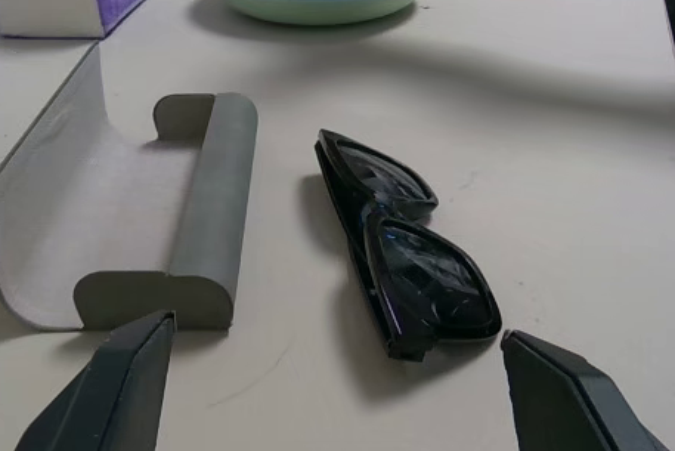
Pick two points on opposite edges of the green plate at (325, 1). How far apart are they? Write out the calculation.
Actual size ≈ 15.2 cm
Opposite edges: (228, 3), (414, 1)
Size in pixels = sqrt((414 - 228)^2 + (3 - 1)^2) = 186 px
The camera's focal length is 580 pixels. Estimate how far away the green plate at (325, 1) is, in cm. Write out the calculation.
Depth = focal length * actual size / size in pixels = 580 * 15.2 / 186 = 47.4 cm
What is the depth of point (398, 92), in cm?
37.2
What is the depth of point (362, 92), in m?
0.37
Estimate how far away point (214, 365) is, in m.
0.21
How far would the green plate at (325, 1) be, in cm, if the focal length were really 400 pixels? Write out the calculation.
Depth = focal length * actual size / size in pixels = 400 * 15.2 / 186 = 32.7 cm
